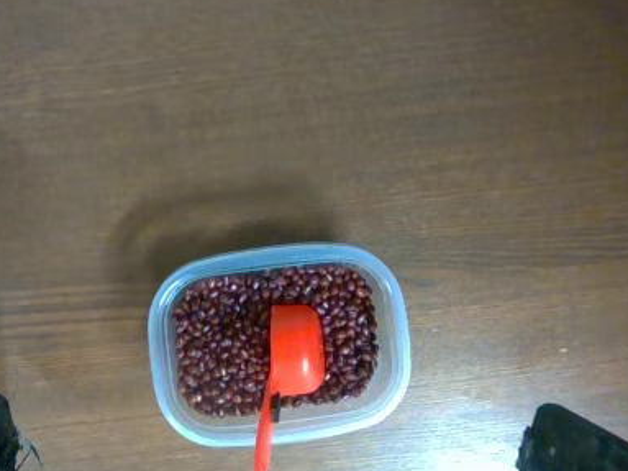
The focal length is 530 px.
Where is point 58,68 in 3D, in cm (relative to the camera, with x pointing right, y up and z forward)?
(-20.1, 13.2, 40.3)

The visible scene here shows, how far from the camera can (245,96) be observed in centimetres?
41.4

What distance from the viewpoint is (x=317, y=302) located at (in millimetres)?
357

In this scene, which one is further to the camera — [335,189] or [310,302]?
[335,189]

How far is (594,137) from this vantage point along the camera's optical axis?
438 millimetres

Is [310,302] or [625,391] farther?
[625,391]

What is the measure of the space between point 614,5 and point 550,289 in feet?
0.783

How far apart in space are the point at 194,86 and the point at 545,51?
283 mm

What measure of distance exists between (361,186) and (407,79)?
94mm

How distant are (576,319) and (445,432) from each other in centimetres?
13.4

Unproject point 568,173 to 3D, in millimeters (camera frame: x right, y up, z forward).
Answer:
(200, 49, 434)

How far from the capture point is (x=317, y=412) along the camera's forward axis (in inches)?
13.69

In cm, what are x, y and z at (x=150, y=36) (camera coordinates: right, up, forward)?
(-13.0, 15.7, 41.1)

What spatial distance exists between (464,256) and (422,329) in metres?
0.065

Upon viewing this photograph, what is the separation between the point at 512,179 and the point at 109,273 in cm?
32.1

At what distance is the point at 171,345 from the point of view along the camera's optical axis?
33.9 cm

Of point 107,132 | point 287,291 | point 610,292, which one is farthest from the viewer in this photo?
point 610,292

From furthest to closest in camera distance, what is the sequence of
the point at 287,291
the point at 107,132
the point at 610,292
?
the point at 610,292 → the point at 107,132 → the point at 287,291

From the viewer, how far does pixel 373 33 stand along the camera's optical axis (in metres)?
0.428

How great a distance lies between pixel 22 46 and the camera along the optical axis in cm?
40.1

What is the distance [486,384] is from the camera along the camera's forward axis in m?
0.416

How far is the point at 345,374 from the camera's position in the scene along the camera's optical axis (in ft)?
1.182

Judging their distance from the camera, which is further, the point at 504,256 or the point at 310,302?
the point at 504,256
